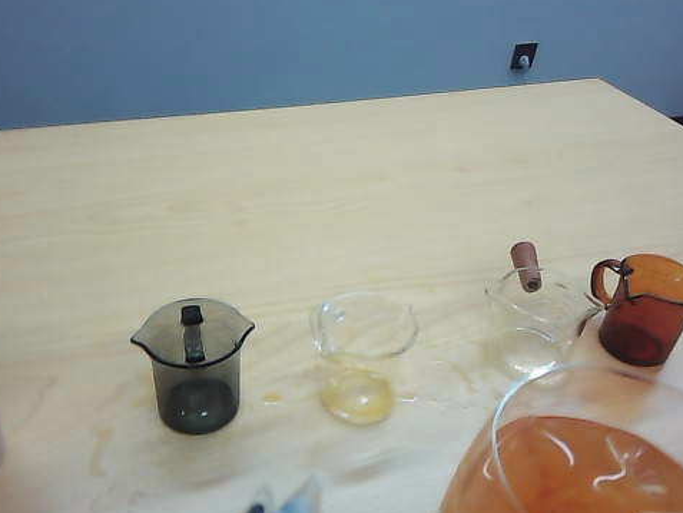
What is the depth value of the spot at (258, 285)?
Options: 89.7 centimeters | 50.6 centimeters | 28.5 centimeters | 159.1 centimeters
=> 50.6 centimeters
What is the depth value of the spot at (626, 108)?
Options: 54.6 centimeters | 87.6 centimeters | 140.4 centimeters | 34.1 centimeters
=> 87.6 centimeters
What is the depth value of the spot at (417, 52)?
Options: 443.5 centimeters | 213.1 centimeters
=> 213.1 centimeters
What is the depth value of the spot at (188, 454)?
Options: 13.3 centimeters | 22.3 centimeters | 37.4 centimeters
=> 37.4 centimeters
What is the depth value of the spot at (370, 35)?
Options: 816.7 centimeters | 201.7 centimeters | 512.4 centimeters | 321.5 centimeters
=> 201.7 centimeters
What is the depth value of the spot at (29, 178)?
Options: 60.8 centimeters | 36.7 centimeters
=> 60.8 centimeters
